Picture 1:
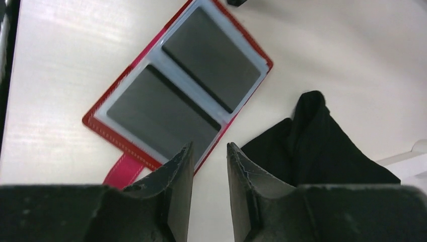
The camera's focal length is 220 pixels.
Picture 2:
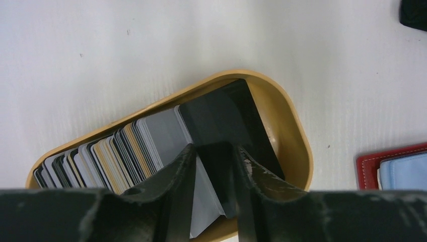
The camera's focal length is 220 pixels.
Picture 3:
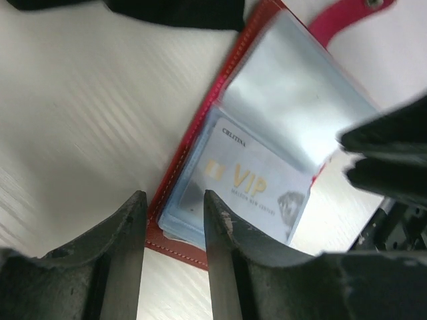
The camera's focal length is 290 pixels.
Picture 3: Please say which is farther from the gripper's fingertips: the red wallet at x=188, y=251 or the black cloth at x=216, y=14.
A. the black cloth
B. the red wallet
A
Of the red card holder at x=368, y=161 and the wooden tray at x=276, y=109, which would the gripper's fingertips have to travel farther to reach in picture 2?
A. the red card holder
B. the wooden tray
A
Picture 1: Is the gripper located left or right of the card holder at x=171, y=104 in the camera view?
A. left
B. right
B
